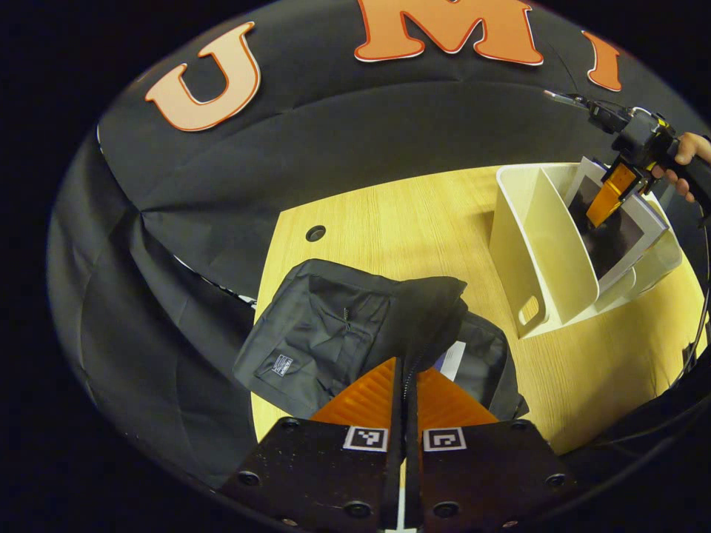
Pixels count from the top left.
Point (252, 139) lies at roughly 429 mm from the camera.
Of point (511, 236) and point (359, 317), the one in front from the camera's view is point (511, 236).
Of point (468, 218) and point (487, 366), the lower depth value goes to point (487, 366).
